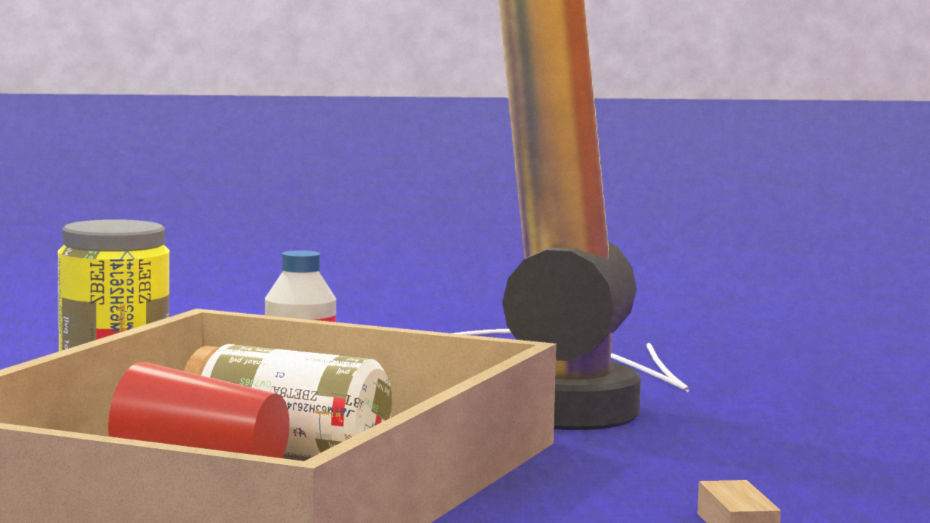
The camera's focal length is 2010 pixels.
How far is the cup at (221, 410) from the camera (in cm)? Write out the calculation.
Physical size ≈ 11.7 cm
Opposite edges: (112, 397), (288, 419)
Size in the image = √((288 − 112)² + (419 − 397)²) = 177 px
Depth = focal length × physical size ÷ size in the image = 2010 × 11.7 ÷ 177 = 132.9 cm
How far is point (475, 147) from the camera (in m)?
3.701
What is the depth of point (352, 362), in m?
1.389
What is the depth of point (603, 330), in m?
1.510
